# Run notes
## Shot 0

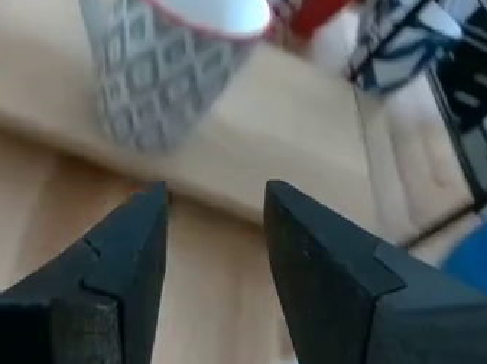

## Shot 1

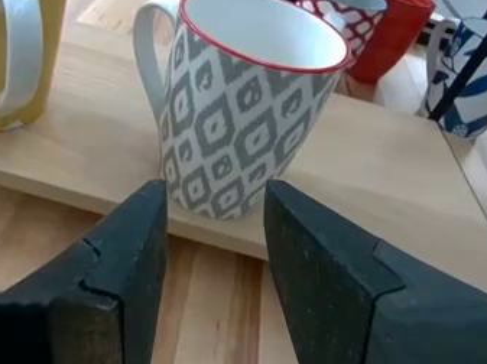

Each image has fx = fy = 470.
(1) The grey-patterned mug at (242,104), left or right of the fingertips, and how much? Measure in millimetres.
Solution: My estimate is 17 millimeters to the right.
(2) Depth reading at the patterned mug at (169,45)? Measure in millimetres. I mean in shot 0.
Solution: 223 millimeters, roughly.
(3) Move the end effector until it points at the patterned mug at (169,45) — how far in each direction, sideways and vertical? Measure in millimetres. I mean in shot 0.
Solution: Just 15 millimeters to the left and 13 millimeters up.
